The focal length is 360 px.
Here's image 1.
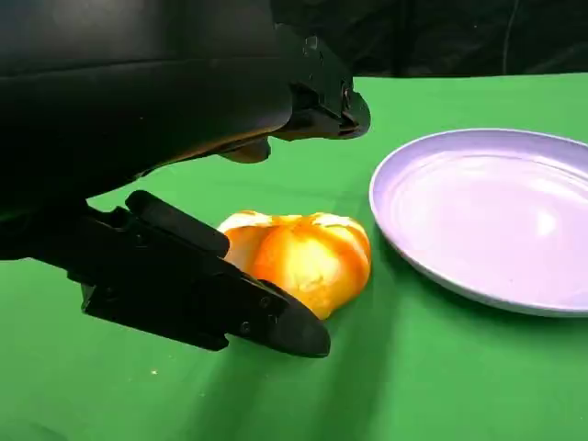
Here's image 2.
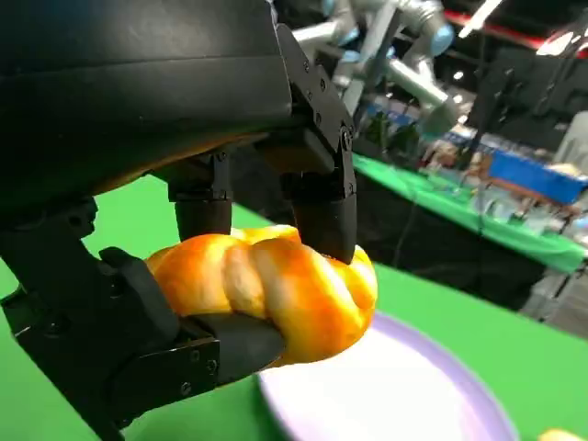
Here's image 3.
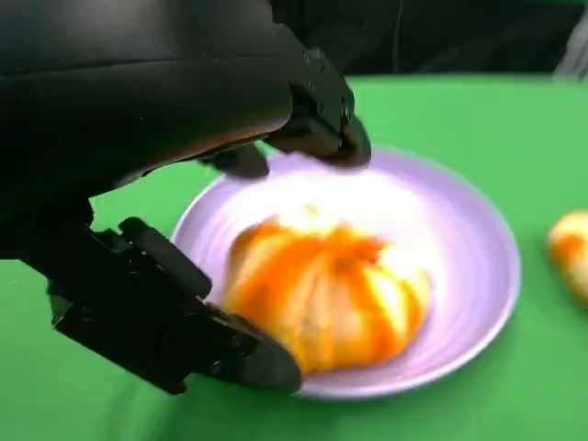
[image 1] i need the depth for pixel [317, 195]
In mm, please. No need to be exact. 319
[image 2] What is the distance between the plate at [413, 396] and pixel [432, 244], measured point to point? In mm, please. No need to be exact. 766
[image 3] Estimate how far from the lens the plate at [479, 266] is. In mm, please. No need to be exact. 214
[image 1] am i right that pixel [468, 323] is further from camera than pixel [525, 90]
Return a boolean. false
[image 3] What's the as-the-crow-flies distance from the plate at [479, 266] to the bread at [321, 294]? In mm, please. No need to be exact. 111
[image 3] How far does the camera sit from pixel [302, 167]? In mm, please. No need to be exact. 292
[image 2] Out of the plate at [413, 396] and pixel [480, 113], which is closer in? plate at [413, 396]
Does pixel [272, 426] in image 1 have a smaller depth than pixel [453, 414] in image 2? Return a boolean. true
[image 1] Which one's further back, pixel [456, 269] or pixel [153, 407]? pixel [456, 269]
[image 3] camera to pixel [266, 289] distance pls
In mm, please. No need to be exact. 159
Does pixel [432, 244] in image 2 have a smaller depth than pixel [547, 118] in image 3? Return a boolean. false
